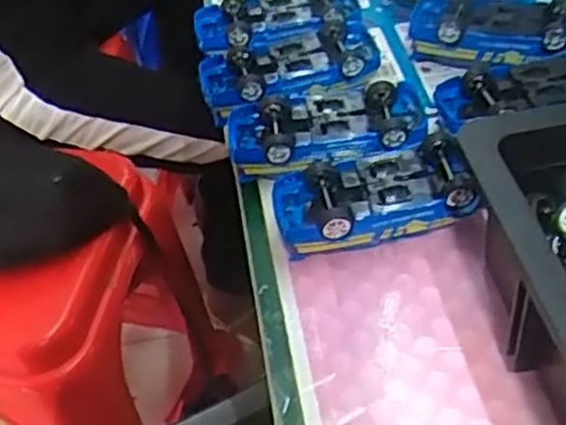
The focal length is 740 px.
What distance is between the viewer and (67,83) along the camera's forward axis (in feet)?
3.962

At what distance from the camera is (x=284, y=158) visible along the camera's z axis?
48.8cm

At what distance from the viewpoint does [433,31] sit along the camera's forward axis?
58.5cm

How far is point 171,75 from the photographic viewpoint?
3.730 ft

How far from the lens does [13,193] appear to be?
0.747 metres

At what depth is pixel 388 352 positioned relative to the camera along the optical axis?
0.417m

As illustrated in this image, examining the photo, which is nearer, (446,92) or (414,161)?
(414,161)

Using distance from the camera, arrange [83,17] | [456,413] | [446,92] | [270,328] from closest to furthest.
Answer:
[456,413]
[270,328]
[446,92]
[83,17]

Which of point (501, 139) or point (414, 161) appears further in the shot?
point (414, 161)

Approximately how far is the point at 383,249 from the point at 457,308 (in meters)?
0.061

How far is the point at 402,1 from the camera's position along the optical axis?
689 millimetres

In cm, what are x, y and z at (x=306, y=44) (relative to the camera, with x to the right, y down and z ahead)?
(1.8, -13.1, 57.6)

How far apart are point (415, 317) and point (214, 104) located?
8.65 inches

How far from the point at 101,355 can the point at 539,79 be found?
0.503 m

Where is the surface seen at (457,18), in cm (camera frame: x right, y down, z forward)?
(14.2, -15.7, 60.3)

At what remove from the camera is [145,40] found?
5.219ft

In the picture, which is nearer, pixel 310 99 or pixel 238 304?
pixel 310 99

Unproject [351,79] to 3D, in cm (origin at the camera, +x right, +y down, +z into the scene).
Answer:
(5.1, -9.9, 55.4)

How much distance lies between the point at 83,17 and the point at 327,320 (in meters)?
0.877

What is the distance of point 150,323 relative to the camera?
123.2 centimetres

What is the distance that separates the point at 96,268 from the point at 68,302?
0.146ft

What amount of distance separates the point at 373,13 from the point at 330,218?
1.062 feet

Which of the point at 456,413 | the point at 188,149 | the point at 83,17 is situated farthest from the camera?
the point at 83,17
